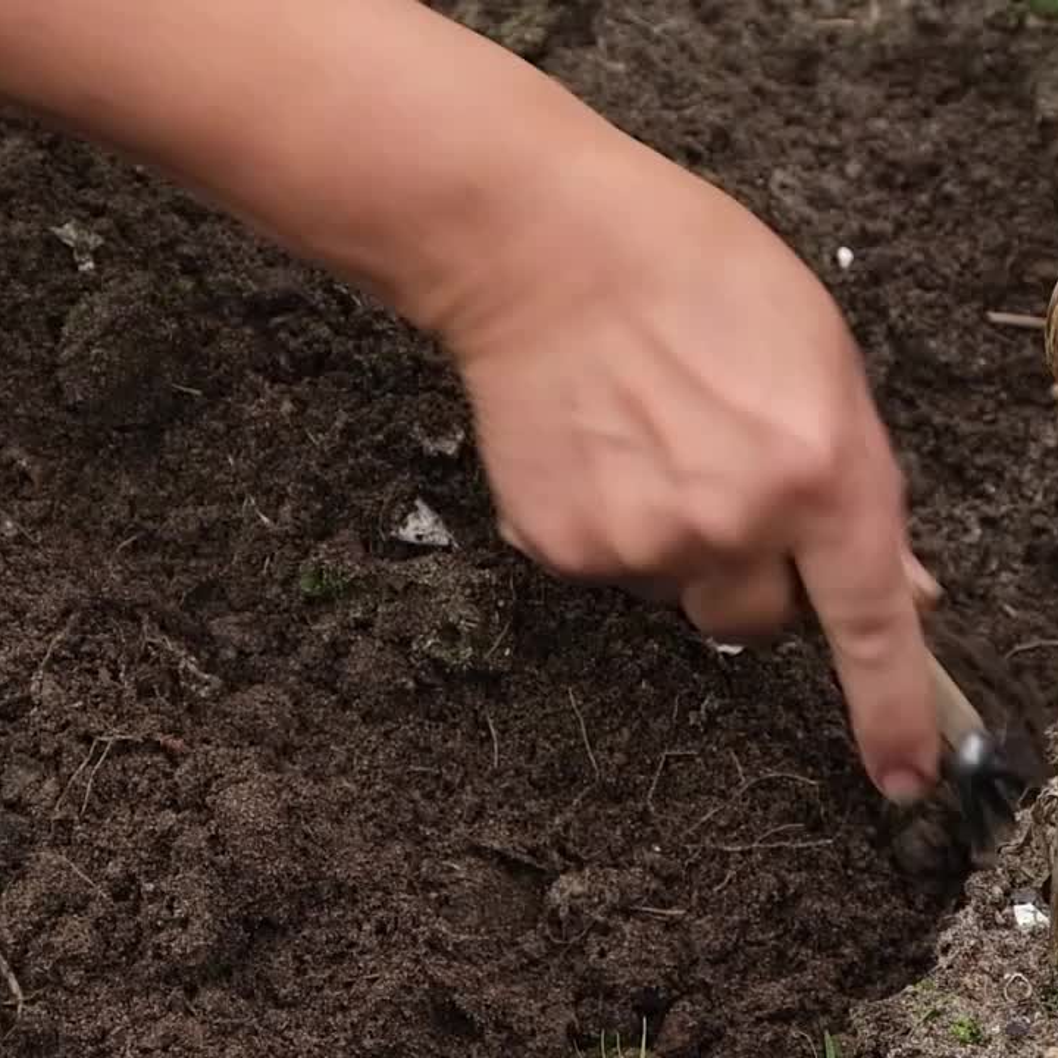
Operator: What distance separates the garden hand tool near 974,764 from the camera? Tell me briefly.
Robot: About 764 mm from the camera.
